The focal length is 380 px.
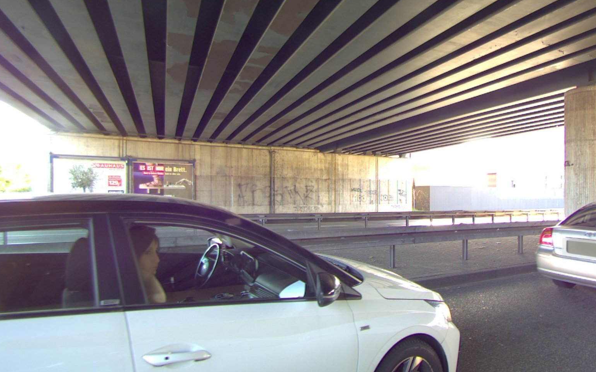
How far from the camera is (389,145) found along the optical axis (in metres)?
30.5

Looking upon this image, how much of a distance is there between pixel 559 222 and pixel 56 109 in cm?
1995

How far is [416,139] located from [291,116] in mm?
10816

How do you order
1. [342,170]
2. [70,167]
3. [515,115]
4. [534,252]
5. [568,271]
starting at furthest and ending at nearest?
1. [342,170]
2. [70,167]
3. [515,115]
4. [534,252]
5. [568,271]

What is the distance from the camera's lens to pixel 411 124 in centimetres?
2123

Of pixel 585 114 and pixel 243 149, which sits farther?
pixel 243 149

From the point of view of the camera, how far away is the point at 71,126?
22.6m

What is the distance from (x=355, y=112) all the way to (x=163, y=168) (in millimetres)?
12961

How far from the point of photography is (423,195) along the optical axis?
120 feet

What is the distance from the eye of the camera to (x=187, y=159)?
24976mm

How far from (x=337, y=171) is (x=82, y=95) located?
18965mm

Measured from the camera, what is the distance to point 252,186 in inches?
1063

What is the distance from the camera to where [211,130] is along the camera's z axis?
26.5m

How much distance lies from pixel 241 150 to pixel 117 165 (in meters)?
7.70

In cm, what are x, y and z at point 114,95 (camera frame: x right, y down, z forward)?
(-712, -338, 1526)

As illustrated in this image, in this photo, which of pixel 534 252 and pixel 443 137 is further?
pixel 443 137

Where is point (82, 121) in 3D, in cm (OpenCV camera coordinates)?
(-1149, -329, 2105)

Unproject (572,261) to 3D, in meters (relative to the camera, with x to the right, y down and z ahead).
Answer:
(3.79, 0.99, 5.03)

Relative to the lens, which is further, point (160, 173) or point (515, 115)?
point (160, 173)

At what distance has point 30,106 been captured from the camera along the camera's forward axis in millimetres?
18798

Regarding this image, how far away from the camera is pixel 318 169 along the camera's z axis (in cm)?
2949

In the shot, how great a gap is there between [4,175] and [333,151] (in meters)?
38.8

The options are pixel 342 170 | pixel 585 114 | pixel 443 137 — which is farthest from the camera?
pixel 342 170
